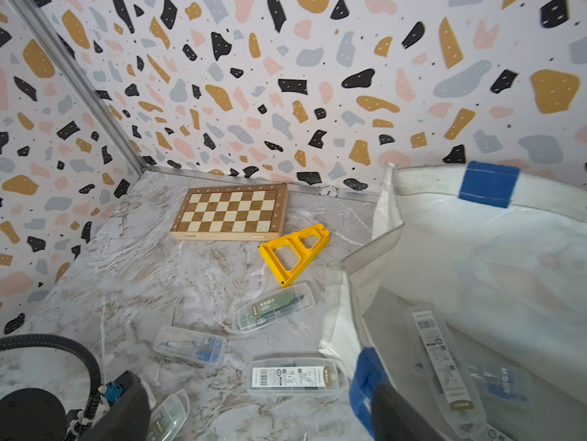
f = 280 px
is the canvas bag near (x=516, y=249) more right than the gripper fingers Yes
Tell me how much farther the gripper must advance to line up with the blue handle near (x=360, y=389). I need it in centimeters. 7.1 centimeters
Would the tool's pointing direction hit within 4.7 centimeters of the blue handle near (x=360, y=389)? No
Please tell me the depth of the canvas bag near (x=516, y=249) as seen from the camera. I need it in centimeters. 27.7 centimeters
